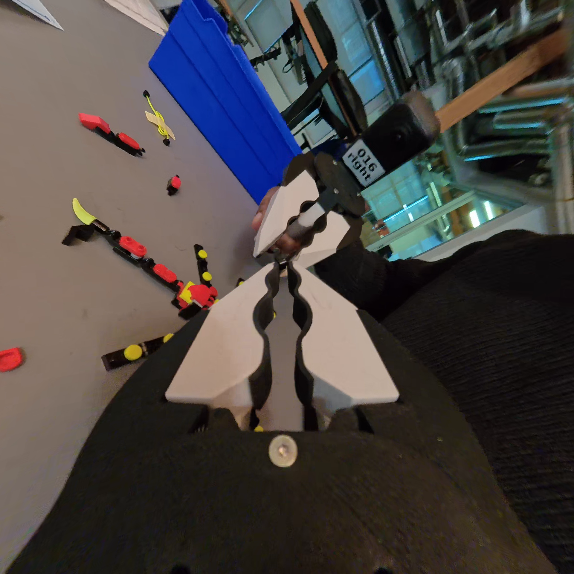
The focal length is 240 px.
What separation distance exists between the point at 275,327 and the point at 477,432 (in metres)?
0.197

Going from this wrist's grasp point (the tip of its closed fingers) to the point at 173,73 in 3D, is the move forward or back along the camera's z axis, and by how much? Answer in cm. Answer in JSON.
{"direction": "forward", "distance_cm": 16.8}

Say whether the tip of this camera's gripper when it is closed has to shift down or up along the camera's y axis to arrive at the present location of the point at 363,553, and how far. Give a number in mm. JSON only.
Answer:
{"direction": "down", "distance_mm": 57}

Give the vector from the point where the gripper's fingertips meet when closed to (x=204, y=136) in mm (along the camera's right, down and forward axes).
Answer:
(-126, -217, 218)

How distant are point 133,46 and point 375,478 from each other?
486 millimetres

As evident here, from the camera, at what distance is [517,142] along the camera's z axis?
2580 mm

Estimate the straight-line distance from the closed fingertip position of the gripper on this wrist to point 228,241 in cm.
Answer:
15.2

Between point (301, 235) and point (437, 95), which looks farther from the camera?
point (437, 95)

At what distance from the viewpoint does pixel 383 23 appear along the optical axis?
4.168 m

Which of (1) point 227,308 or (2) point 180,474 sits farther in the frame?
(1) point 227,308

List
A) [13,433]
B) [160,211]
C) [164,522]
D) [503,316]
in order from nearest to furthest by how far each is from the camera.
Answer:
[164,522] → [13,433] → [160,211] → [503,316]

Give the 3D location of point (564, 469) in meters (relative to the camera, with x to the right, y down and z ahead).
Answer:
(0.170, 0.112, 0.147)

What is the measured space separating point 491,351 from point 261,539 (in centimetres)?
26.1

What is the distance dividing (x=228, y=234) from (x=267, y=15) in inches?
275.49

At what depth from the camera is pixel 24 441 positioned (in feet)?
0.286

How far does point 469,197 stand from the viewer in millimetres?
3408

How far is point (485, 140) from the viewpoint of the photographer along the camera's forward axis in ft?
10.319

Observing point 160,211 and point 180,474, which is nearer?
point 180,474

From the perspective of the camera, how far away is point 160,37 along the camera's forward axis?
410 millimetres

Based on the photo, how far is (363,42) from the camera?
15.709ft

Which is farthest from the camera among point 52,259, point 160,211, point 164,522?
point 160,211

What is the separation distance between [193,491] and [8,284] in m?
0.124

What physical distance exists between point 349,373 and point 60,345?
127 millimetres

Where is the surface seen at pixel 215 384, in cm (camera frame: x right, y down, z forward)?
(-2.0, 2.7, 6.7)

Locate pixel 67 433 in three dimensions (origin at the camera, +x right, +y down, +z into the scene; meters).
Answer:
(-0.089, 0.059, 0.097)

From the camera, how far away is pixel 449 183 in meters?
4.407

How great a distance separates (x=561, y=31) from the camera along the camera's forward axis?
6.286ft
